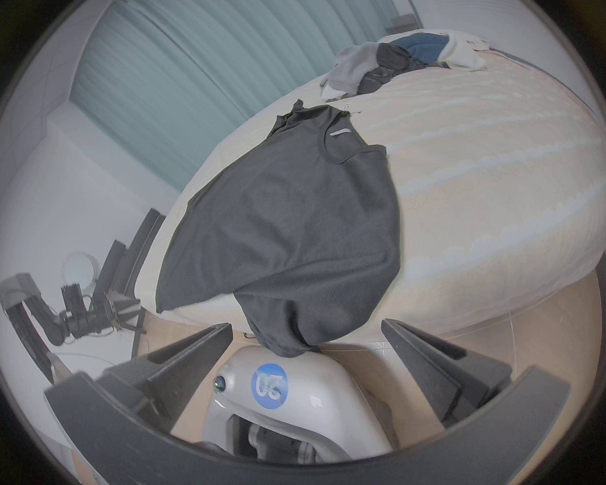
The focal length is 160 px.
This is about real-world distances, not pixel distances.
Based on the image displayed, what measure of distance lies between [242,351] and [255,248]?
0.998ft

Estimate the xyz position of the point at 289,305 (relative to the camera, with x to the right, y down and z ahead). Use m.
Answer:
(-0.012, 0.058, 0.146)

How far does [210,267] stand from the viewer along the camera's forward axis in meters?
0.24

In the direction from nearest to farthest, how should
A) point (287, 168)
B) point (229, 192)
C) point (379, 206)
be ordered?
point (379, 206), point (287, 168), point (229, 192)

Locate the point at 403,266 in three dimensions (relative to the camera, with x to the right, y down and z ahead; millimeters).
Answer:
(78, 19, 113)

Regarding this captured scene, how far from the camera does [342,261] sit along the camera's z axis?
0.13 meters

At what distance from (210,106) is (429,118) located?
1.88 m

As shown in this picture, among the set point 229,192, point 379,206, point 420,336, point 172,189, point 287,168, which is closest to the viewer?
point 420,336

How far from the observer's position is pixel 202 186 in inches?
23.90

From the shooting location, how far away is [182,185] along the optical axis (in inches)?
79.63

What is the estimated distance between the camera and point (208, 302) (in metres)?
0.23

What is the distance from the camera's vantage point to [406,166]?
14.9cm

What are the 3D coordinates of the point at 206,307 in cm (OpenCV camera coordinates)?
(-16.4, 11.1, 24.5)

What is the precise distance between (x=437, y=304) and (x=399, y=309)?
0.104 feet

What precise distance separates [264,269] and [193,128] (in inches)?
81.24

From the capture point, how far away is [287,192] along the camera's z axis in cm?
23.2

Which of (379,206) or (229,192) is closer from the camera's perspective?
(379,206)

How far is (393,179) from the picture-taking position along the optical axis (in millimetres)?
151

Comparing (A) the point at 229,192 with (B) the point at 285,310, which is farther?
(A) the point at 229,192

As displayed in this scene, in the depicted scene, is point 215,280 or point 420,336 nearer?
point 420,336

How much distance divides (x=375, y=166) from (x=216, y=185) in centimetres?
45.9

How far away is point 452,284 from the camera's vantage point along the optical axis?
0.303 feet

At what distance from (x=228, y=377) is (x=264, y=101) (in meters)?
1.88
